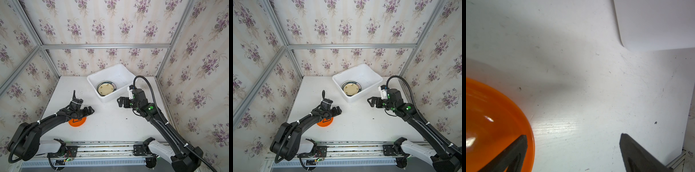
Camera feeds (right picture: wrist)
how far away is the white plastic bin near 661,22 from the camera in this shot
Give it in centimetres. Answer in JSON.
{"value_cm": 11.2}
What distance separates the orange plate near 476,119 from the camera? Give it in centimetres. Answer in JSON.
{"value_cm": 8.2}
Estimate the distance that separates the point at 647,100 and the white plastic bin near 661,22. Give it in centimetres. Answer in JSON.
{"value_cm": 20.0}
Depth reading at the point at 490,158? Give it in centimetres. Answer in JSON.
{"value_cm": 9.2}
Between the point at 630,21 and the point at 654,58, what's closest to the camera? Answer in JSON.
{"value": "point at 630,21"}
